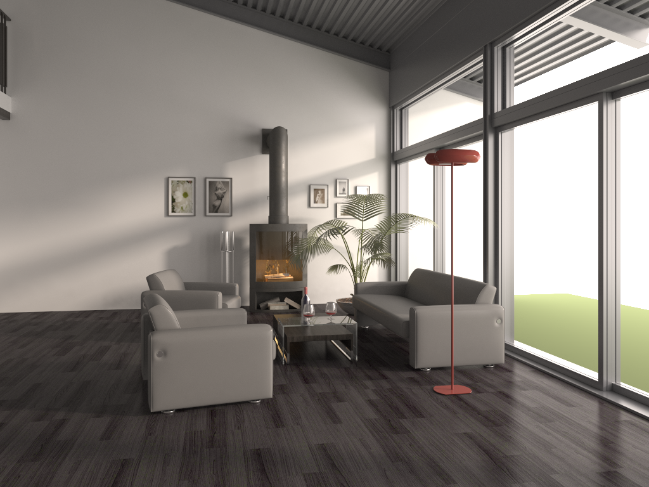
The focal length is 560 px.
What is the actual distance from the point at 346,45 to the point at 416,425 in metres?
6.62

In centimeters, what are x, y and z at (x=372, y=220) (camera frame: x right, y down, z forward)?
(76, -1, 885)

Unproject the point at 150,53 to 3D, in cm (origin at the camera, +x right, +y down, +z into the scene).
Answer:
(-254, -245, 820)

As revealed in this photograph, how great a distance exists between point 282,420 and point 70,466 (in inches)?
49.2

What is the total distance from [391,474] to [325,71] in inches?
272

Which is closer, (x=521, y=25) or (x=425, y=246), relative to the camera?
(x=521, y=25)

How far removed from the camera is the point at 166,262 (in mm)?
8244

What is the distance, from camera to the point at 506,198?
572cm

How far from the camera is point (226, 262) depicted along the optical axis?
7.98 meters

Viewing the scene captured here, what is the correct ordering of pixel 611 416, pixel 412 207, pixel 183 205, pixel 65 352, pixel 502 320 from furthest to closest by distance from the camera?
pixel 412 207, pixel 183 205, pixel 65 352, pixel 502 320, pixel 611 416

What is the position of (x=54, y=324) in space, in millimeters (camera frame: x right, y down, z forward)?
(-3316, 1266, 6890)

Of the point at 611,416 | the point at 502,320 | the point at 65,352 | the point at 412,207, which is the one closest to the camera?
the point at 611,416

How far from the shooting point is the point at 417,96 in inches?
308

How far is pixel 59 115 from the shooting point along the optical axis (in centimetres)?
796

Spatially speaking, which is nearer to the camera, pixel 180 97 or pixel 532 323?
pixel 532 323

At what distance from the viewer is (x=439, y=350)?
475cm

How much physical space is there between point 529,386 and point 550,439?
1.08 metres

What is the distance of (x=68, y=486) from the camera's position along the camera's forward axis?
2.69 metres

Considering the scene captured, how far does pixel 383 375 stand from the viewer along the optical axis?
4.62 meters

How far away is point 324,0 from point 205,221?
11.6 ft

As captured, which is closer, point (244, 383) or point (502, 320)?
point (244, 383)

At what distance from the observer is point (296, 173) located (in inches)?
339

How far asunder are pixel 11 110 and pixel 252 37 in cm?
357
